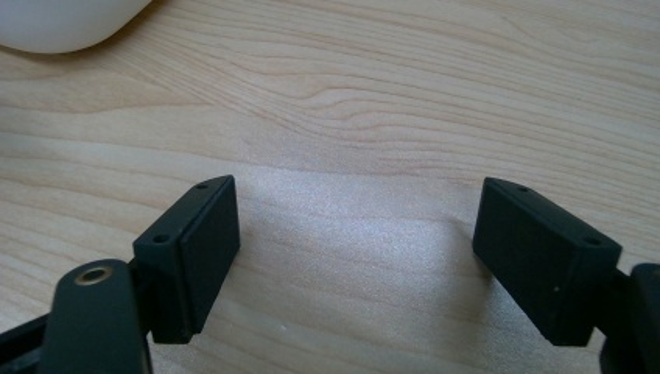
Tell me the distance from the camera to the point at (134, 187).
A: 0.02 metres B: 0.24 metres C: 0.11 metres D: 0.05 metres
C
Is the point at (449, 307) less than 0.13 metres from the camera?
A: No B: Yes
B
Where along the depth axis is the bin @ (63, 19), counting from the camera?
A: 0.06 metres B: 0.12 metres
B
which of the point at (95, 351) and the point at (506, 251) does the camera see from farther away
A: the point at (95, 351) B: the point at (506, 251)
B
